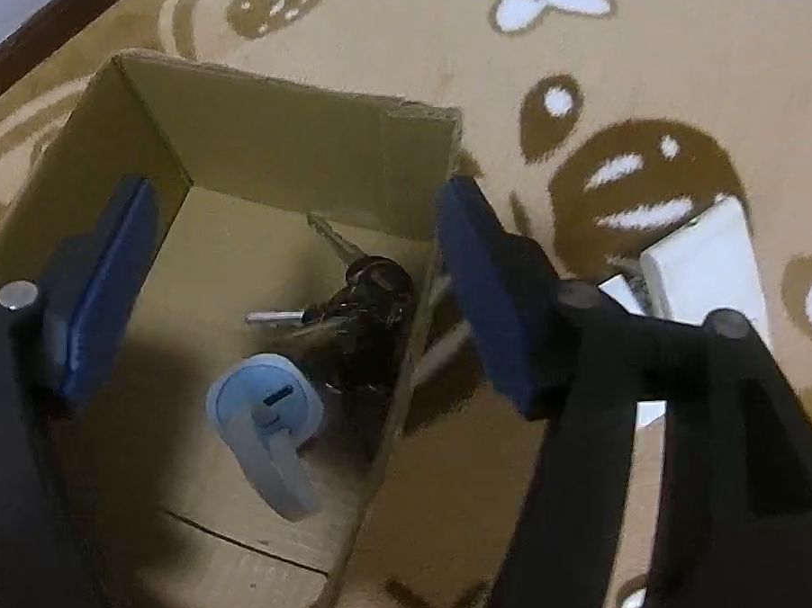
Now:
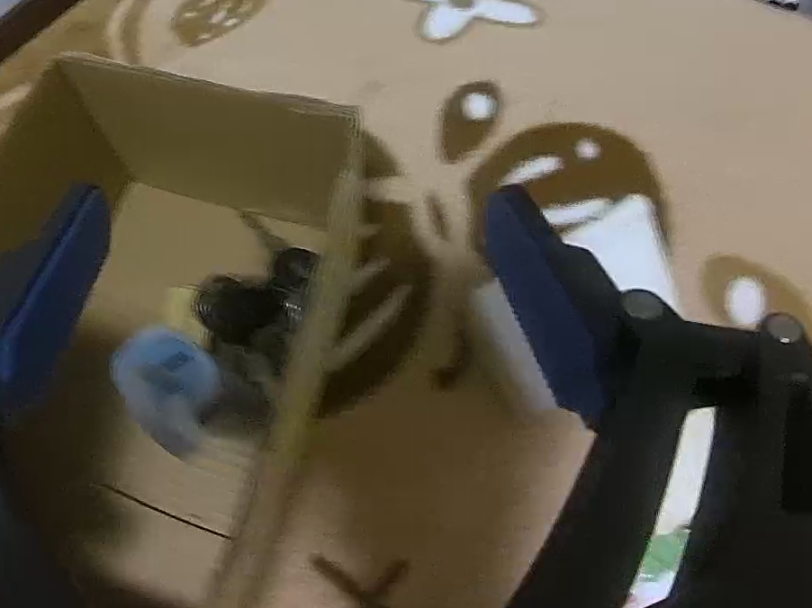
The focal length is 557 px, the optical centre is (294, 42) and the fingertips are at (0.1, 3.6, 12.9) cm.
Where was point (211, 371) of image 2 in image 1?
[313, 401]
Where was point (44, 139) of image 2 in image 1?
[100, 140]
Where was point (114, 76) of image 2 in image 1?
[177, 73]
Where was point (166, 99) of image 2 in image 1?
[235, 98]
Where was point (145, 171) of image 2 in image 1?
[205, 173]
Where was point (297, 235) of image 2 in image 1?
[373, 241]
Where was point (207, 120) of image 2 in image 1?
[284, 121]
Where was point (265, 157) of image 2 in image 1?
[346, 161]
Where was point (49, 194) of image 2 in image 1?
[104, 191]
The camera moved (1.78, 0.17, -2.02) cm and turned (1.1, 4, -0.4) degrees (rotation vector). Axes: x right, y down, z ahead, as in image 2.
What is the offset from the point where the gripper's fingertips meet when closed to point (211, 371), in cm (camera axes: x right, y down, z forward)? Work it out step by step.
In image 1: (313, 401)
Lens distortion: too large to triangulate
Estimated depth ≈ 13.3 cm
Right of the camera ≈ -2.3 cm
Down from the camera ≈ 9.1 cm
From the fingertips = (right, down, depth) − fingertips = (-2.3, 9.1, 13.3) − (0.1, 3.6, 12.9) = (-2.4, 5.5, 0.4) cm
Would the fingertips close on that exact spot? no
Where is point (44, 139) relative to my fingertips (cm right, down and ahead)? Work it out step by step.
In image 1: (100, 140)
Lens distortion: too large to triangulate
Estimated depth ≈ 23.0 cm
Right of the camera ≈ -11.3 cm
Down from the camera ≈ 4.4 cm
From the fingertips = (right, down, depth) − fingertips = (-11.3, 4.4, 23.0) − (0.1, 3.6, 12.9) = (-11.4, 0.8, 10.1) cm
Would the fingertips close on that exact spot? no
